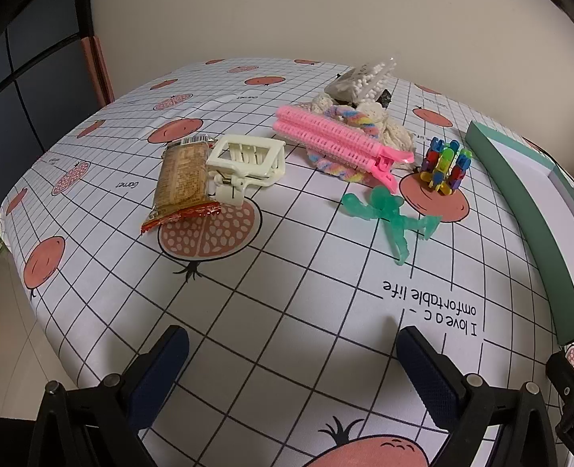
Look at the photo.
If I'm looking through this camera, how far away is the surface at 387,63?
Options: 19 centimeters | 37 centimeters | 71 centimeters
19 centimeters

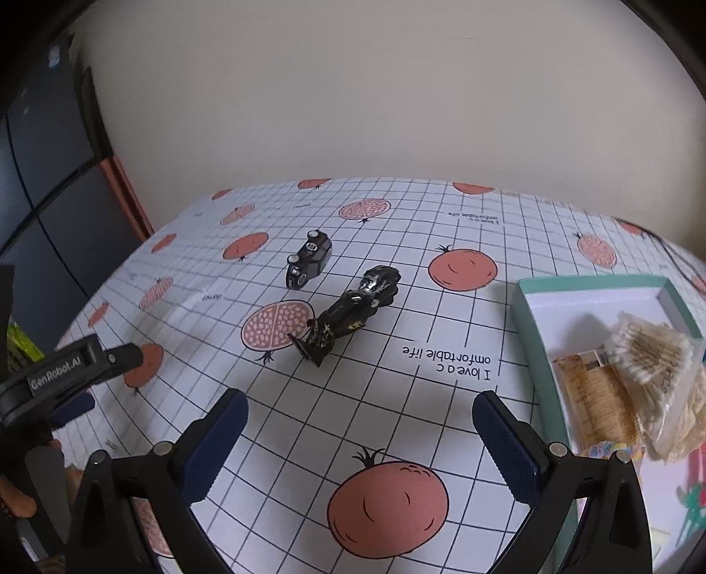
If I'm looking through this camera, how far away is the surface at 150,334?
Options: 27 centimeters | 44 centimeters
27 centimeters

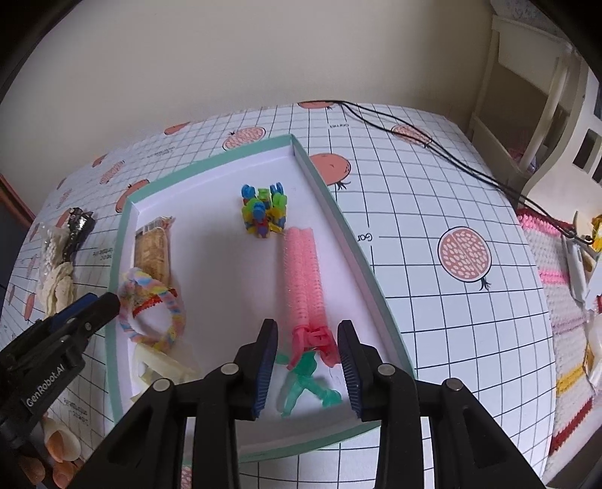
If I'm looking through this camera, how far away is the surface at 267,377?
Options: 4 centimeters | 6 centimeters | 8 centimeters | 3 centimeters
8 centimeters

